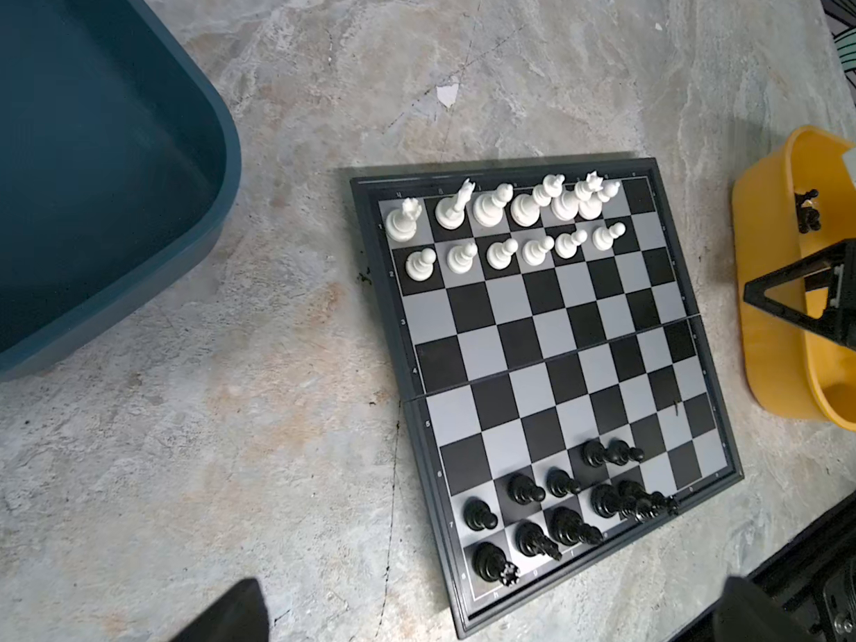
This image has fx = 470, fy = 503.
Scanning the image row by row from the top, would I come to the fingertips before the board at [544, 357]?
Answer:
No.
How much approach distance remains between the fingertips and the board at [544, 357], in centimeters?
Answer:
20.5 cm.
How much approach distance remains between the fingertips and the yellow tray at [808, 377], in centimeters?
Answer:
24.5 cm.
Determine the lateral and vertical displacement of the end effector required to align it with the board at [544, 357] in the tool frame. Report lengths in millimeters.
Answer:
Right by 39 mm, down by 65 mm.
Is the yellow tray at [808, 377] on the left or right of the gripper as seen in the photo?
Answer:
Right.
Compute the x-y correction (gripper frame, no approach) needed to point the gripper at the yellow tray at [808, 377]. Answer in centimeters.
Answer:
Right by 25.1 cm, down by 10.6 cm.
